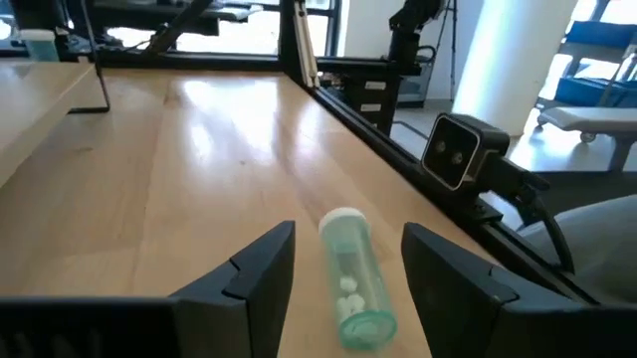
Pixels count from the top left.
If I tell someone to run a cable straight from the camera to one object, which needs more cable, the white cap at 30,34 or the greenish medicine bottle at 365,319? Answer in JSON.
Answer:
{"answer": "the white cap"}
Suppose someone nudged the white cap at 30,34 closer to the gripper. In the camera's view, would it shift left or right? Answer in JSON.
Answer:
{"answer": "right"}
If the white cap at 30,34 and the greenish medicine bottle at 365,319 got mixed up and traded places, where would the white cap at 30,34 sit relative to the greenish medicine bottle at 365,319 afterward, left or right? Answer in JSON.
Answer:
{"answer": "right"}
A horizontal line sweeps down the photo from the top edge. Which of the greenish medicine bottle at 365,319 or the white cap at 30,34 does it touch first? Answer in JSON.
Answer:
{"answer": "the white cap"}
Would the white cap at 30,34 need a longer hook than the greenish medicine bottle at 365,319 to pull it in to the camera? Answer in JSON.
Answer:
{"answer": "yes"}
